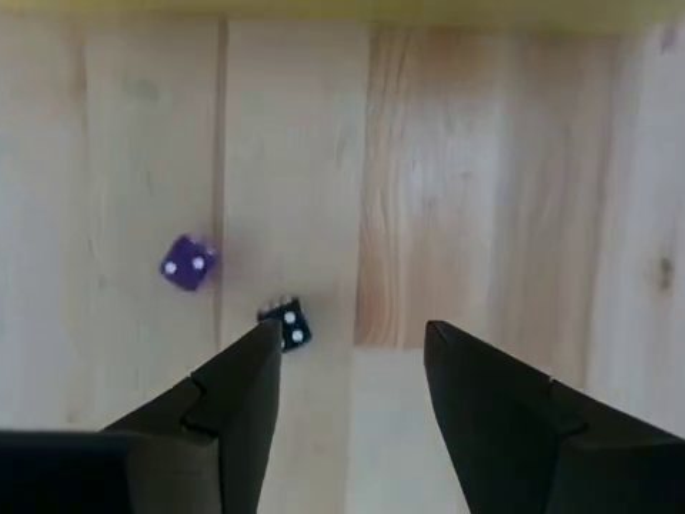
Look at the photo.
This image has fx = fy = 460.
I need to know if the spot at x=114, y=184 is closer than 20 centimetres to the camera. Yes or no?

Yes.

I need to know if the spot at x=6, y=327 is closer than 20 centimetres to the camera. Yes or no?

Yes.

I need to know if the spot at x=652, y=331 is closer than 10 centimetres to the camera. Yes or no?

No.

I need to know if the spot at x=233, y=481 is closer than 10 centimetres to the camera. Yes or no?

Yes.

